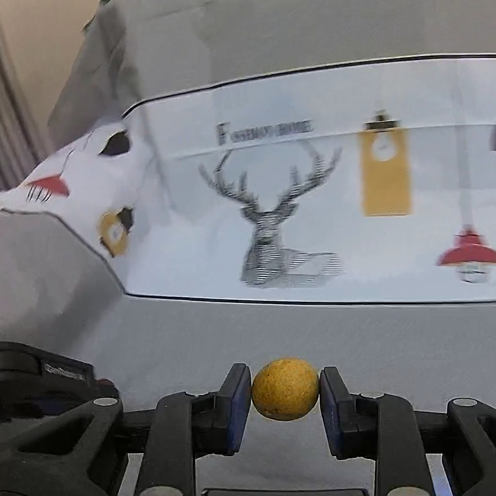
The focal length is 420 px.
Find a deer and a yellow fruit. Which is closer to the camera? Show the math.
Deer: at (269, 264), depth ≈ 51.9 cm
Yellow fruit: at (284, 388), depth ≈ 13.6 cm
Depths: 13.6 < 51.9
Answer: yellow fruit
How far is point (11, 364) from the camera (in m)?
0.16
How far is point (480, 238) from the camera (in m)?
0.45
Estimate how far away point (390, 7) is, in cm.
43.3
